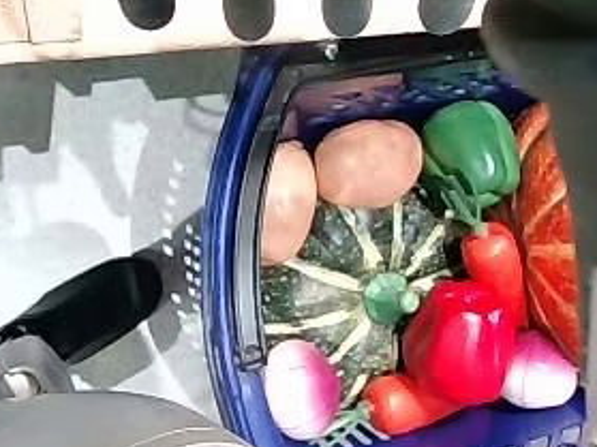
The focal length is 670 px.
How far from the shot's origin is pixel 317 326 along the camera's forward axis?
521mm

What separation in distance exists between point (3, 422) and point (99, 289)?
34.9 cm

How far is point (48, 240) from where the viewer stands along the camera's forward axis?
0.63 meters

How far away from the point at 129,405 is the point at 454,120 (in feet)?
1.09

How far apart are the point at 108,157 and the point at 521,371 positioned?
1.347ft

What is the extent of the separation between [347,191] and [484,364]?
0.16 m

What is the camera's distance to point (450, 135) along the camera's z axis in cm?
48.9

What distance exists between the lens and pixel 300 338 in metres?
0.52

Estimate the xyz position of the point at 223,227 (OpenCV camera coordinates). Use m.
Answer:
(-0.036, 0.002, 0.323)

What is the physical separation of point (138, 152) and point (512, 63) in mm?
613

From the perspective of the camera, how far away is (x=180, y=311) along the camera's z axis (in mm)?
663

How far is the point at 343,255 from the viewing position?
516 mm

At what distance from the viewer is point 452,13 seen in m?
0.15

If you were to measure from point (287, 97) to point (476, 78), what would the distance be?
0.17 meters

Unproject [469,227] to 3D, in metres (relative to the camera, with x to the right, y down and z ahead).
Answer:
(0.129, 0.003, 0.505)

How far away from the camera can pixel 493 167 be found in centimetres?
48.7

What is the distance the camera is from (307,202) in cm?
46.8

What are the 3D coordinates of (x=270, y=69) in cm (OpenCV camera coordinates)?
(-1.4, -7.6, 32.4)
